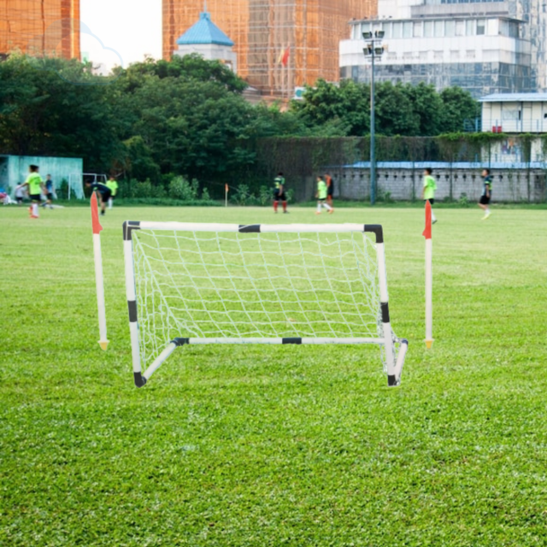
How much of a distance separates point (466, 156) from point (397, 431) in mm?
59354

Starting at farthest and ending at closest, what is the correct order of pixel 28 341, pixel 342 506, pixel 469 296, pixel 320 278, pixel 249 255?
pixel 249 255, pixel 320 278, pixel 469 296, pixel 28 341, pixel 342 506

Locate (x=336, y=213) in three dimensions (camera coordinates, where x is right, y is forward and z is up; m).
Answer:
(2.78, 41.91, 2.67)

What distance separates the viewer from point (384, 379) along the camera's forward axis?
7543 mm

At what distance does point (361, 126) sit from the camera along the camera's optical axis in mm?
73938

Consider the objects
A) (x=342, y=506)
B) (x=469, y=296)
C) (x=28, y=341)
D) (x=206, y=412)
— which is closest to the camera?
(x=342, y=506)

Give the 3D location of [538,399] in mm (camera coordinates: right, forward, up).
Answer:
(1915, 6848, -913)

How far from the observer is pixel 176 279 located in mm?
14086

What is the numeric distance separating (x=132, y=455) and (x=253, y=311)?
17.7 feet

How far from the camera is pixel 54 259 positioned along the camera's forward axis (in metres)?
17.0

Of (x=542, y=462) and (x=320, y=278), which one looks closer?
(x=542, y=462)

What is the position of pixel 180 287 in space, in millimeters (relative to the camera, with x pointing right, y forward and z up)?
(-1269, 12945, -193)

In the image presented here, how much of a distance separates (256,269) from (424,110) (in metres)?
64.4

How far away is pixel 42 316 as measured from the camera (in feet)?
34.6

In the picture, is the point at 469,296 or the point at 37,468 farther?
the point at 469,296

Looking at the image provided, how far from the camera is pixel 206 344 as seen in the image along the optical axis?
912 centimetres

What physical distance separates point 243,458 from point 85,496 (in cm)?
101

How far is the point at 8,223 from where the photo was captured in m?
28.4

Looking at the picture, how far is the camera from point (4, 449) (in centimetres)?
571

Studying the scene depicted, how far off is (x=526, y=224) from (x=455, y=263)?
52.1 feet

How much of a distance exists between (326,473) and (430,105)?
248 feet

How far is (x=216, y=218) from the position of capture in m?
34.0
